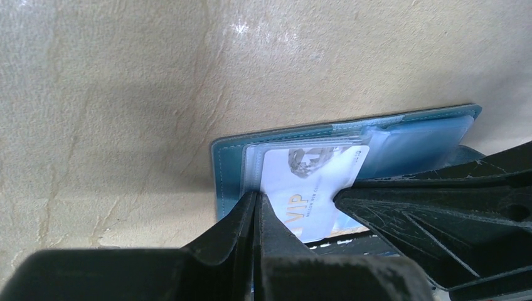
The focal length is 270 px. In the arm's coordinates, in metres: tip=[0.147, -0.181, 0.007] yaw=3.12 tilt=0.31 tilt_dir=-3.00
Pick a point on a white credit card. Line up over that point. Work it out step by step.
White credit card: pixel (307, 174)
Where the gripper would land: (252, 188)
Gap right in the picture ≈ 0.029 m
Gap up in the picture ≈ 0.013 m
Picture right, in the arm's axes = (cos(yaw), sin(yaw)) = (cos(3.12), sin(3.12)) = (-1.000, 0.022)
Picture up, in the arm's axes = (-sin(yaw), cos(yaw)) = (-0.022, -1.000)
Move = gap right · picture right + gap up · picture up = 0.029 · (-1.000, 0.022) + 0.013 · (-0.022, -1.000) = (-0.029, -0.012) m
Goal = tip + move = (0.147, -0.181) + (-0.029, -0.012) = (0.118, -0.193) m
Distance to move = √((-0.029)² + (-0.012)²) = 0.031 m
Lined up before the move (within 0.02 m)? 0.031 ≥ 0.02, so no
